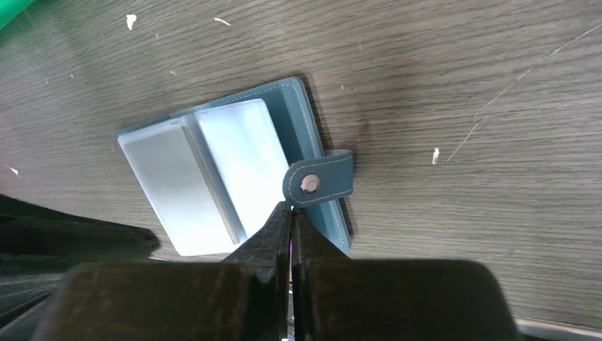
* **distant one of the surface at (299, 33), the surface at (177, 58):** the surface at (177, 58)
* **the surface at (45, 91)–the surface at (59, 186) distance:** 10.9 centimetres
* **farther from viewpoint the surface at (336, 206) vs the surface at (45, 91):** the surface at (45, 91)
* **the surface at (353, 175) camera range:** 16.3 centimetres
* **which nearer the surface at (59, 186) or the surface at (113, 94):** the surface at (113, 94)
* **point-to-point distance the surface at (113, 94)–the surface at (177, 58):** 7.1 centimetres
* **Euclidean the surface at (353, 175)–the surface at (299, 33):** 7.5 centimetres
